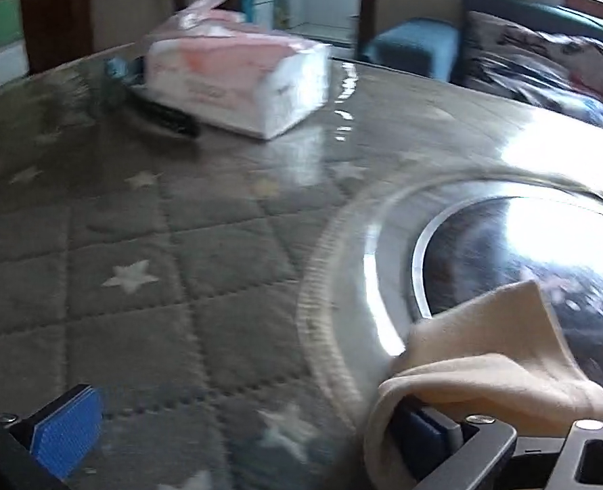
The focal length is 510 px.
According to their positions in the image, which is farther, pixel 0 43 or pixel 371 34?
pixel 0 43

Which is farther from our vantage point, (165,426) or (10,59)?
(10,59)

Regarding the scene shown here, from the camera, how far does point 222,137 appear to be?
36.1cm

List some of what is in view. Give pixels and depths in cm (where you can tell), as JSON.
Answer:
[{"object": "table", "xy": [101, 229], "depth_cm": 25.3}, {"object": "cream sleeve", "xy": [493, 371]}, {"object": "round black plate", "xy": [574, 256], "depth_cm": 27.1}]

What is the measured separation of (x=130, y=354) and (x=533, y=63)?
1.789 meters

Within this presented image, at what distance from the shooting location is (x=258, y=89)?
1.119 feet

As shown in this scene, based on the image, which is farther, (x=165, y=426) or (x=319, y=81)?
(x=319, y=81)

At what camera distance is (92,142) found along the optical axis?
347 mm

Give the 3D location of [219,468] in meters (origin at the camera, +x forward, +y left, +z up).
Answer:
(0.147, 0.025, -0.071)

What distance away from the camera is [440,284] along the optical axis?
23.9 cm

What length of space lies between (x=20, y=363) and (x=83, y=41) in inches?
91.91

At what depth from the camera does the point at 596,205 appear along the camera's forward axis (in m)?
0.329

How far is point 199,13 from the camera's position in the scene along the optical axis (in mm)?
450

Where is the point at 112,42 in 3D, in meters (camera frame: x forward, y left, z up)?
(2.381, 0.970, 1.088)

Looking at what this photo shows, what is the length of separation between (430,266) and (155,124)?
23.7 cm

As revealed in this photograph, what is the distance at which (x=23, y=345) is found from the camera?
0.180 metres

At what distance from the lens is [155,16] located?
2266 mm

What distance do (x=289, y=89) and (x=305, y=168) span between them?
0.237 ft
